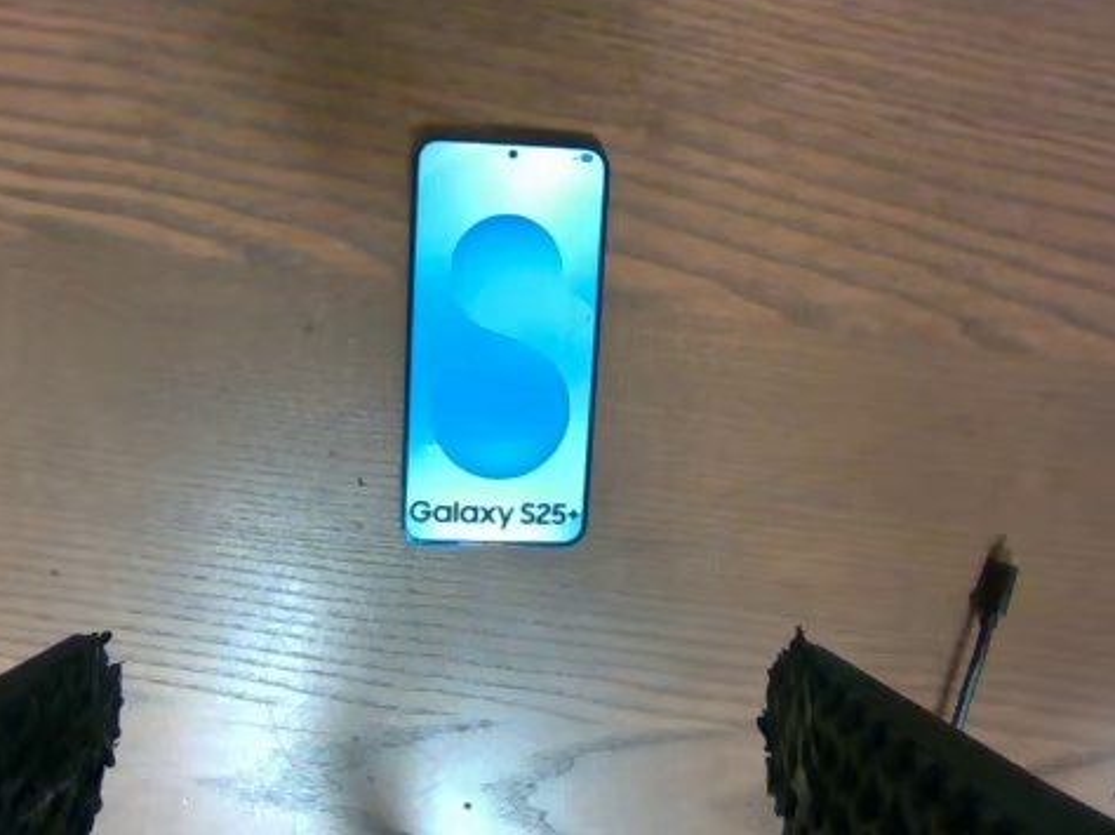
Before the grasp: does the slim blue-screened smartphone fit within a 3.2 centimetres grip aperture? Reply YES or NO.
NO.
